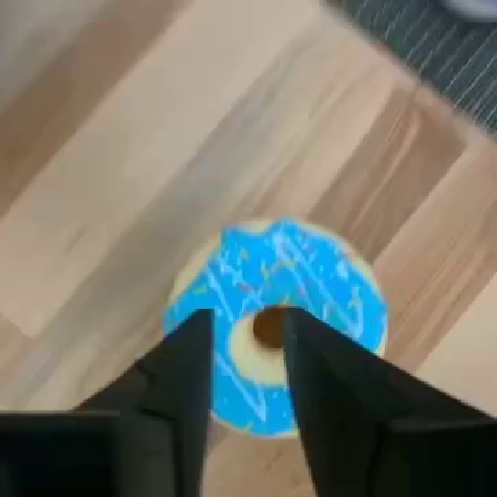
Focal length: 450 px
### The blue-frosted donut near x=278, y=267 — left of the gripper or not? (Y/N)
N

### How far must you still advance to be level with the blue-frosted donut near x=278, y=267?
Close to 5.0 cm.

